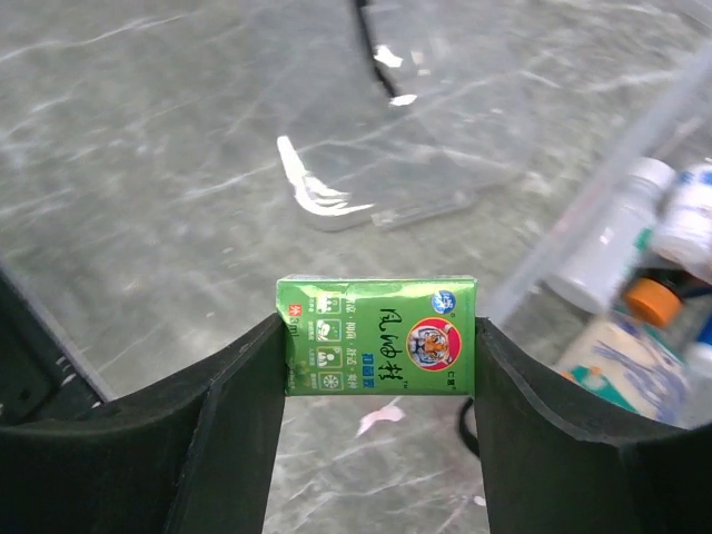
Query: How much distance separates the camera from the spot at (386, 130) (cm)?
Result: Close to 33.6 cm.
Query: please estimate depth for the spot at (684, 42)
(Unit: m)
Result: About 0.329 m.
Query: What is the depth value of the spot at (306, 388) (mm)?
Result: Somewhere near 139 mm.
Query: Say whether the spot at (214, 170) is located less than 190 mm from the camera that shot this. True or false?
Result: false
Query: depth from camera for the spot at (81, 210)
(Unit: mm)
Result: Its depth is about 345 mm.
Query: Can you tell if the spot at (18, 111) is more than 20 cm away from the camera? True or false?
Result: true
